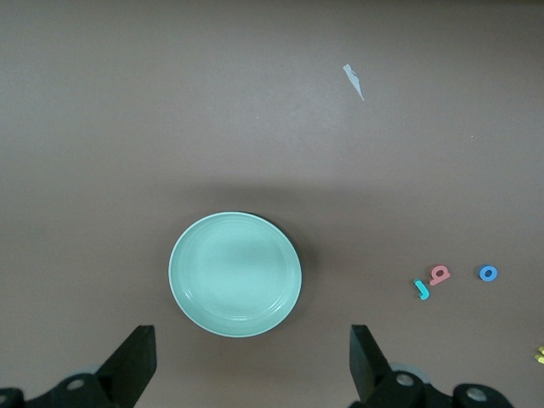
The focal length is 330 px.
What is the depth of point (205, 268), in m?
0.510
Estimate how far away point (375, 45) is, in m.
0.447
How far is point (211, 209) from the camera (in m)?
0.498
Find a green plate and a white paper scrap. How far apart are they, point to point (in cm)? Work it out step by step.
Green plate: at (235, 272), depth ≈ 50.9 cm
White paper scrap: at (352, 76), depth ≈ 45.5 cm
Offset across the image ≈ 32.9 cm
Depth offset = 50.9 - 45.5 = 5.4 cm
Total distance = sqrt(offset across the image^2 + depth offset^2) = sqrt(32.9^2 + 5.4^2) = 33.3 cm
